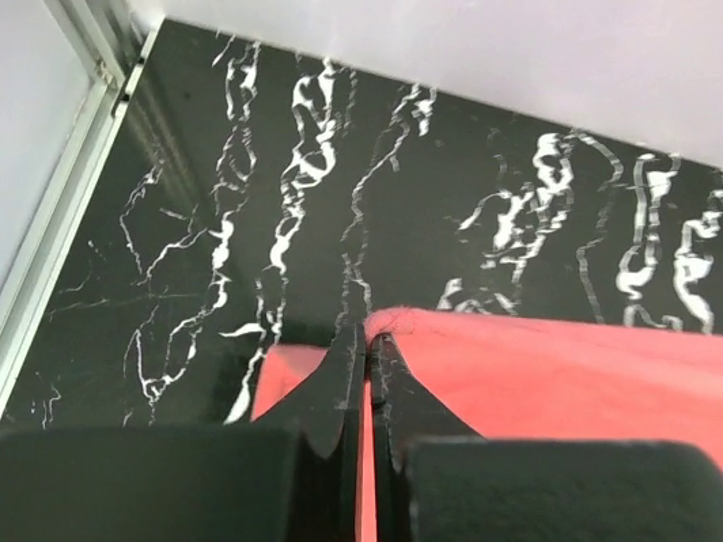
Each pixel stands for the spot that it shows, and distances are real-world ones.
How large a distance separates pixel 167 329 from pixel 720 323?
339 millimetres

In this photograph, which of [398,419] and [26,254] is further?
[26,254]

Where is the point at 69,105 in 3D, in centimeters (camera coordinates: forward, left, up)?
(34.6, 18.8, 10.7)

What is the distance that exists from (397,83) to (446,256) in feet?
0.407

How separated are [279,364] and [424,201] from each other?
134 mm

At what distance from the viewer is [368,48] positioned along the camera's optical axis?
0.337 metres

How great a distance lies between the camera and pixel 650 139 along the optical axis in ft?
1.161

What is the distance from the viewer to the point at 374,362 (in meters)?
0.117

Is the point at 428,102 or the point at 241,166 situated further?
the point at 428,102

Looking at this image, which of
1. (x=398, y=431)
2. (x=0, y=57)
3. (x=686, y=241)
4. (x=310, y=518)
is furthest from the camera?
(x=686, y=241)

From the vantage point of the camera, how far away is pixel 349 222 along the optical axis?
32.4 centimetres

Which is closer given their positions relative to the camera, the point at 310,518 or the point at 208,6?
the point at 310,518

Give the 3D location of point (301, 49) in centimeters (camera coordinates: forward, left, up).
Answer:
(35.4, 4.0, 14.7)

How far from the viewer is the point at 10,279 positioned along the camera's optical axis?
0.319 m

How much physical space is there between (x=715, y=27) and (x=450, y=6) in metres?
0.135

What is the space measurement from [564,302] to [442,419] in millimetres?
262

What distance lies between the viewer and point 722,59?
0.278m

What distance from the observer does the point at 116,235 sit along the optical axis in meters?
0.308

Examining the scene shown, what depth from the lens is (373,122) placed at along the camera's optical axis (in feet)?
1.134

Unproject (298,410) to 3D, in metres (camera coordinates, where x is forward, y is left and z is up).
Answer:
(0.089, 0.011, -0.023)

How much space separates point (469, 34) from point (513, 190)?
3.89 inches

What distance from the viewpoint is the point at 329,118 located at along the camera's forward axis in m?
0.343

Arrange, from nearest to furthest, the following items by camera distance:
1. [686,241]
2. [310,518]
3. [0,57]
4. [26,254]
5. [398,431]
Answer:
[310,518] → [398,431] → [0,57] → [26,254] → [686,241]
